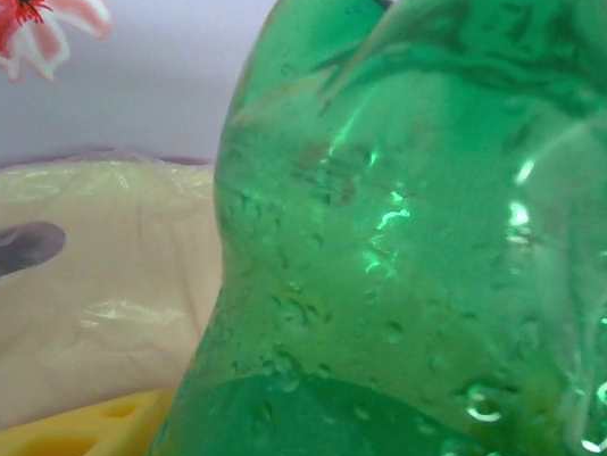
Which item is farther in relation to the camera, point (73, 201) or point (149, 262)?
point (149, 262)

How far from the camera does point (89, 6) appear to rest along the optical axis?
0.578 ft

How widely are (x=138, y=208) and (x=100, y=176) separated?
0.077 feet

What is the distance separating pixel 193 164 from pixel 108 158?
48 millimetres

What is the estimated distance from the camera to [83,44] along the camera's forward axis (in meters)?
0.185

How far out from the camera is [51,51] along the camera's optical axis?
0.182 m

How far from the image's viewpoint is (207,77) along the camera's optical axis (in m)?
0.213

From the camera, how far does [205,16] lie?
19.3 centimetres

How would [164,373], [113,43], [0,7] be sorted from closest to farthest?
[0,7]
[113,43]
[164,373]

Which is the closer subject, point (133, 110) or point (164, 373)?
point (133, 110)

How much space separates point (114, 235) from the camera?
0.720 ft

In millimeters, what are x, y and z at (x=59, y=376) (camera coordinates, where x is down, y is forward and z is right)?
(86, 259, -141)

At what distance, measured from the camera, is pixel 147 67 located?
0.200 metres

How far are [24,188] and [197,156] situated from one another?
83 millimetres

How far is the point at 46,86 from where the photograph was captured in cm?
19.0

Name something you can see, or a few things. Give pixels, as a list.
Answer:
- green bottle (432, 254)

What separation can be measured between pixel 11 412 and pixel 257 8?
0.248m

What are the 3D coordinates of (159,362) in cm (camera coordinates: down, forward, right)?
(8.8, 29.2, -9.4)
